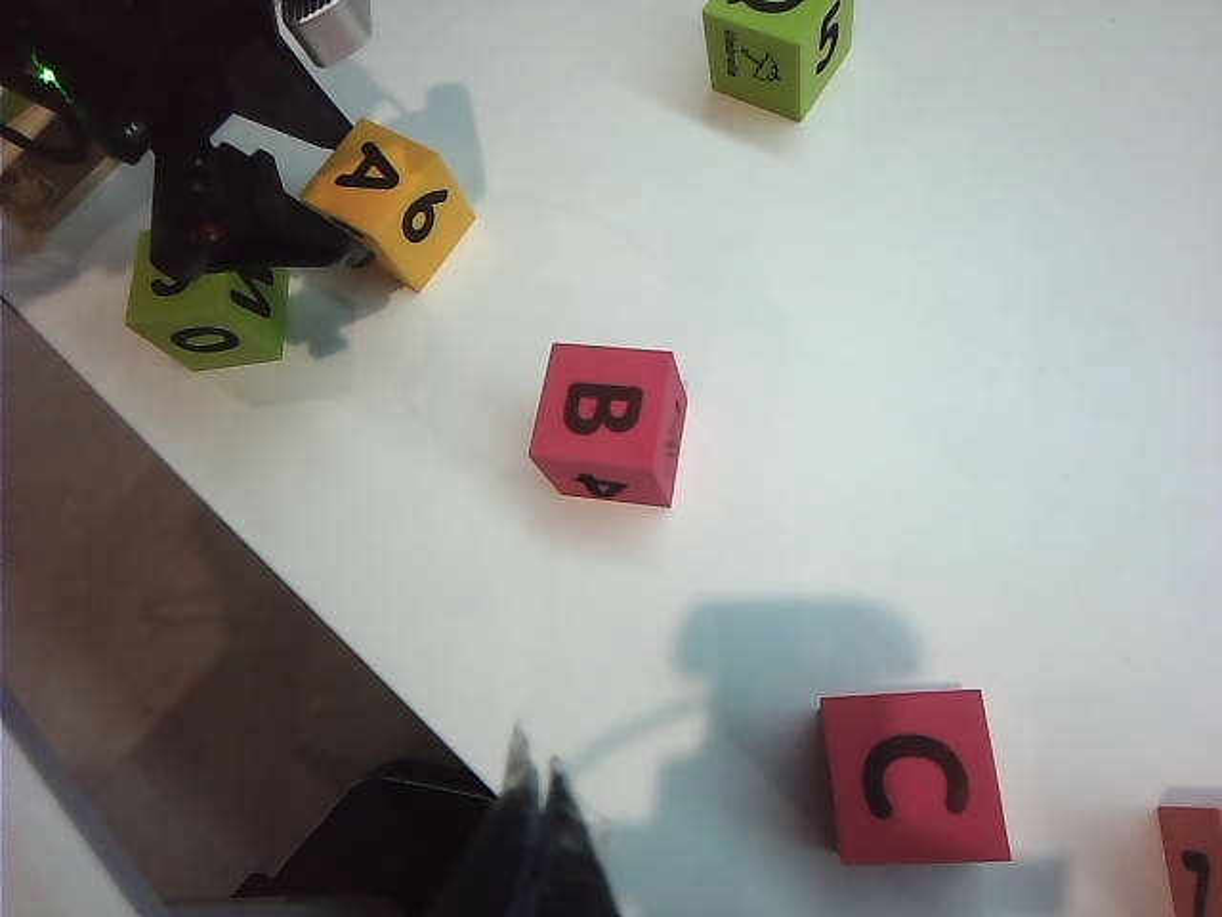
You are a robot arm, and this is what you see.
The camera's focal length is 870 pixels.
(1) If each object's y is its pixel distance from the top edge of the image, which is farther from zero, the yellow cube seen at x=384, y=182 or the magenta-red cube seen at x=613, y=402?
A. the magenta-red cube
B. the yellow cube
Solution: A
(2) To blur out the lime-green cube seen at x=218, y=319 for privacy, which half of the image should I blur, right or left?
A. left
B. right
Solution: A
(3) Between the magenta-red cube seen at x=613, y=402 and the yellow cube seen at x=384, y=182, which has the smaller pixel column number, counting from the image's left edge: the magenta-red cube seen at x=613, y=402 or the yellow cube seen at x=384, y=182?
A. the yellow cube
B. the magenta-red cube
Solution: A
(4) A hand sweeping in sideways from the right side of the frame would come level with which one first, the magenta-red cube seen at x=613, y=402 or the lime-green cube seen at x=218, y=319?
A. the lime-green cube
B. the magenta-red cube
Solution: B
